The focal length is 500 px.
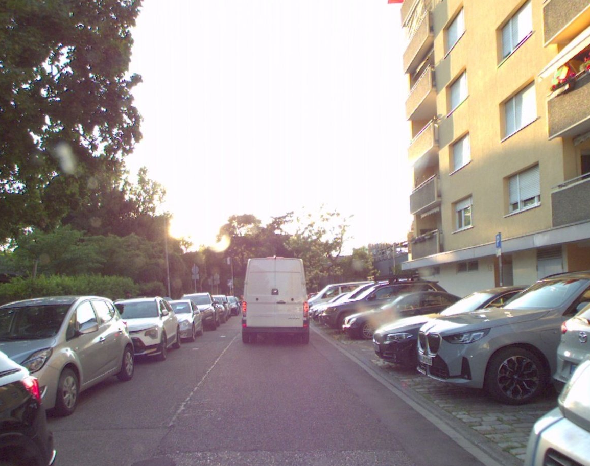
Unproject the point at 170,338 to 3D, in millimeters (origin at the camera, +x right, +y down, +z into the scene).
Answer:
(-3265, 2682, 12367)

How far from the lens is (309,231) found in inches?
2464

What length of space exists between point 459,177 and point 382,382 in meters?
17.0

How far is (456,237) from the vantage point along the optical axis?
23.9 m

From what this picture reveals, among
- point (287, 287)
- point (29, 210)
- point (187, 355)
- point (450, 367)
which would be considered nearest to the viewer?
point (450, 367)

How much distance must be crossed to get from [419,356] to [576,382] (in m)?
4.95

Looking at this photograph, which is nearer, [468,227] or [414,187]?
[468,227]

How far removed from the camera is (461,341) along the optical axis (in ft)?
21.8

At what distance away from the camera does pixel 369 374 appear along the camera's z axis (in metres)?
9.06

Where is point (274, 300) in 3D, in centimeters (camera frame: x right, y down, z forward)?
(-65, 193, 1401)

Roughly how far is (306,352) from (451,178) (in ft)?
46.7

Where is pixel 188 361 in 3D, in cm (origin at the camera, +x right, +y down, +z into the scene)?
(-250, 293, 1100)

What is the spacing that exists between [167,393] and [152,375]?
1.88m

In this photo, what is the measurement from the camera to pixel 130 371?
28.9ft

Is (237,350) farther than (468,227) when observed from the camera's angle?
No

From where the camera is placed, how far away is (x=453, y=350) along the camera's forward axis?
665cm

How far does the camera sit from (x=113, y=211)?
47240 mm

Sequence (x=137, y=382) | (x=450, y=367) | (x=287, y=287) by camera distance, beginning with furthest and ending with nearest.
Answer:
(x=287, y=287)
(x=137, y=382)
(x=450, y=367)

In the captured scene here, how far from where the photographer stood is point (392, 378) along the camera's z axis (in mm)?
8558

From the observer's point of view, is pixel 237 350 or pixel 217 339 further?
pixel 217 339

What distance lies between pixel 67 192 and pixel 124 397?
7992 mm

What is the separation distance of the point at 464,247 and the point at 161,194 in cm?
5038

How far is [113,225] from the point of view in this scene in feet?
161
